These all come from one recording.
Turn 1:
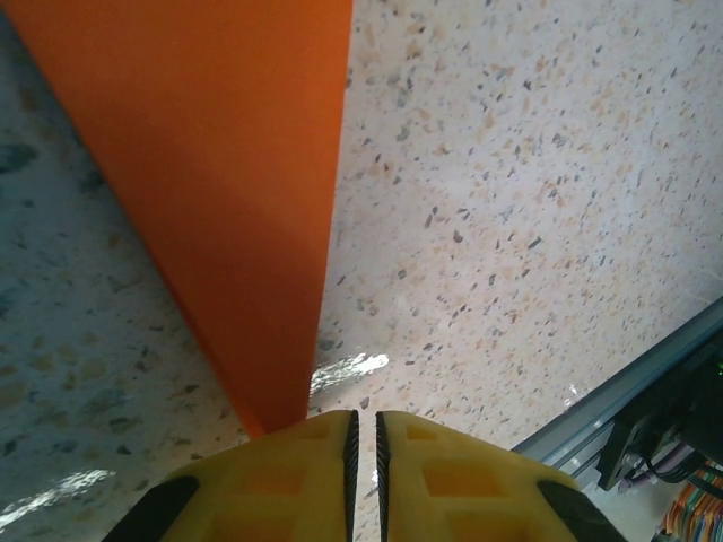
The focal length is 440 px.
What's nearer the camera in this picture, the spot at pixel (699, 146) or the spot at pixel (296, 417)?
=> Depth-wise, of the spot at pixel (699, 146) and the spot at pixel (296, 417), the nearer is the spot at pixel (296, 417).
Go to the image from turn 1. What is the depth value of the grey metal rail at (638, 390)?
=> The estimated depth of the grey metal rail at (638, 390) from the camera is 266 mm.
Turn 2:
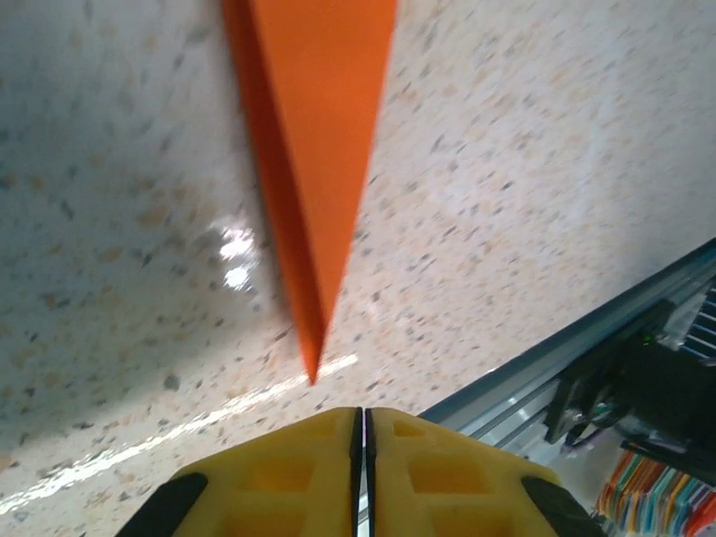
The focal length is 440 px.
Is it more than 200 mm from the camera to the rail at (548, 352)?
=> yes
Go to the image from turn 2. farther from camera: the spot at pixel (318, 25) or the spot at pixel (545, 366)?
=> As for the spot at pixel (318, 25) and the spot at pixel (545, 366), the farther away is the spot at pixel (545, 366).
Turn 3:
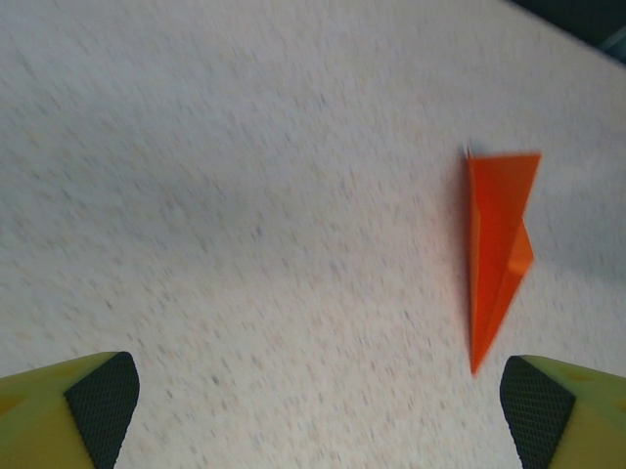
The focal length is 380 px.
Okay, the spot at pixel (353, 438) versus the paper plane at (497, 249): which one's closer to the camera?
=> Between the spot at pixel (353, 438) and the paper plane at (497, 249), the lens is nearest to the spot at pixel (353, 438).
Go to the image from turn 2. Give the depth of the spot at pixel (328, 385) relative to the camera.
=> The spot at pixel (328, 385) sits 138 mm from the camera.
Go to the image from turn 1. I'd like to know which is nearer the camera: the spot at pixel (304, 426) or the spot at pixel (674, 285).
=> Between the spot at pixel (674, 285) and the spot at pixel (304, 426), the nearer to the camera turns out to be the spot at pixel (304, 426).
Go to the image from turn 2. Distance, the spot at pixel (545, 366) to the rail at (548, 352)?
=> Measured point to point, the spot at pixel (545, 366) and the rail at (548, 352) are 9 mm apart.
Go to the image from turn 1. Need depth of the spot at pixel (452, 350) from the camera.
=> The distance between the lens and the spot at pixel (452, 350) is 122 mm.
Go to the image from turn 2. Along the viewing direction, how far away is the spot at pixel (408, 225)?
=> The spot at pixel (408, 225) is at a depth of 131 mm.
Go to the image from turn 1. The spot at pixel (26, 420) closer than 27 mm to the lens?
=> no
